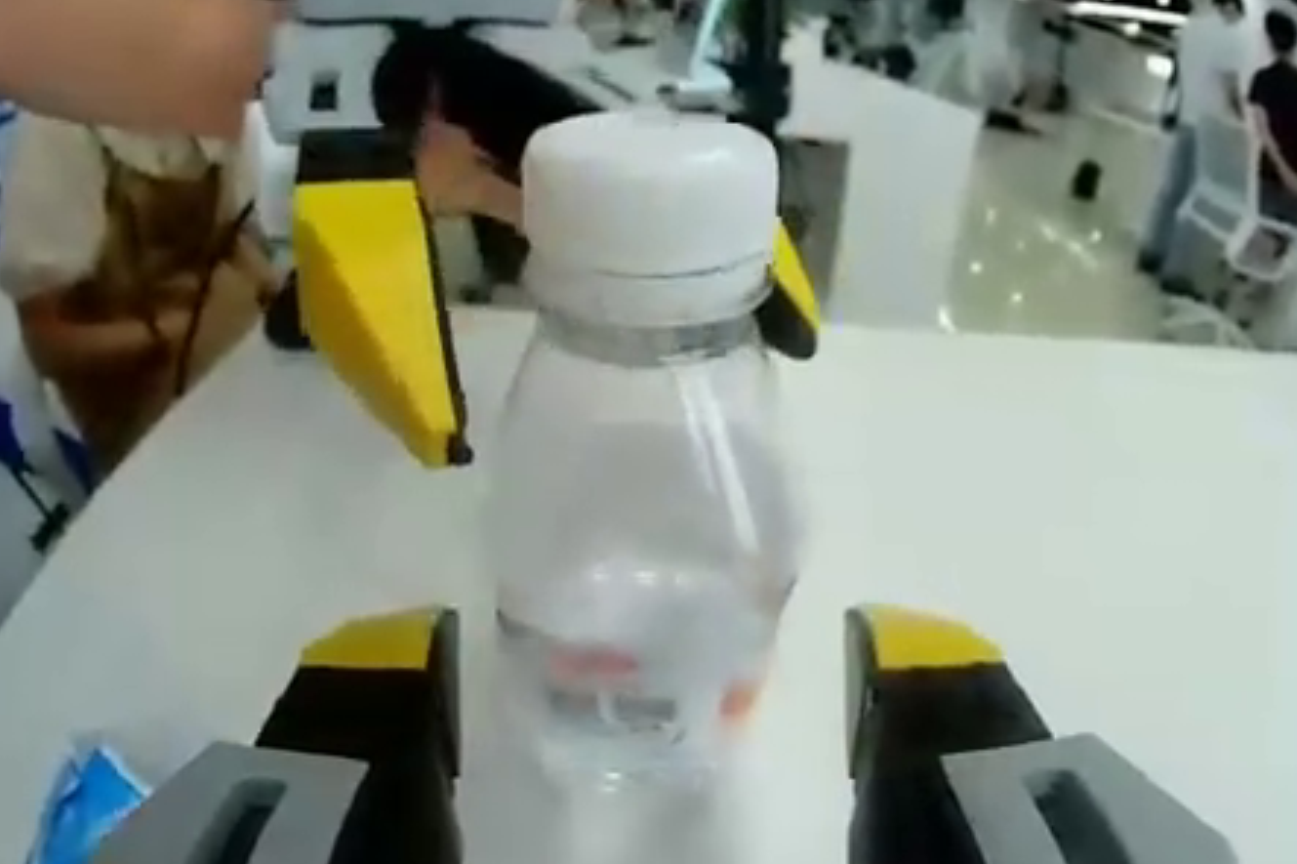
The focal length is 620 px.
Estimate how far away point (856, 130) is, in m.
1.702
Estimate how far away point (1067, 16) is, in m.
3.695
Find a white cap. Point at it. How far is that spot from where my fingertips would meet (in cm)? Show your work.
Where the fingertips would meet: pixel (696, 600), depth ≈ 12.8 cm
White cap: pixel (648, 209), depth ≈ 6.8 cm
Forward = object depth - fingertip depth = 6.8 - 12.8 = -6.0 cm
Right of the fingertips ≈ -1.1 cm
Down from the fingertips ≈ -7.1 cm
Total distance = sqrt(forward^2 + right^2 + down^2) = sqrt((-6.0)^2 + (-1.1)^2 + (-7.1)^2) = 9.4 cm
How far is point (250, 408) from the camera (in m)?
0.307
